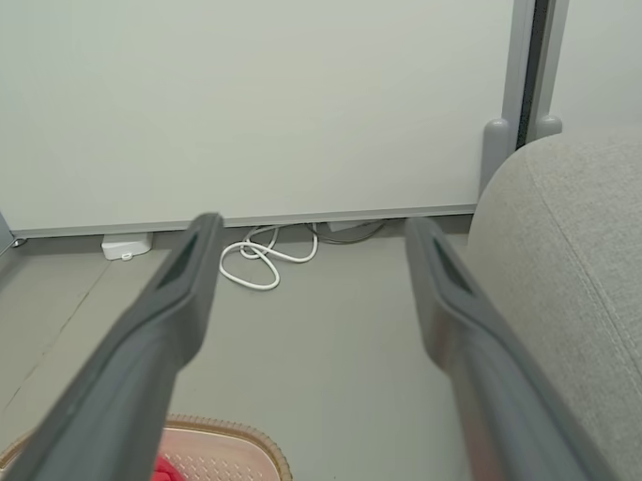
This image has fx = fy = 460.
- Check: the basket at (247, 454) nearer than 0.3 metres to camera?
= No.
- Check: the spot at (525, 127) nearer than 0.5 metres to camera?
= No.
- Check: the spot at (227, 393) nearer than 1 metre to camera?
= Yes.
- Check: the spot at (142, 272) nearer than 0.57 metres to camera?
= No.
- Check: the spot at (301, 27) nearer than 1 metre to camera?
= Yes.
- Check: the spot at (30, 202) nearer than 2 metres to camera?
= Yes.
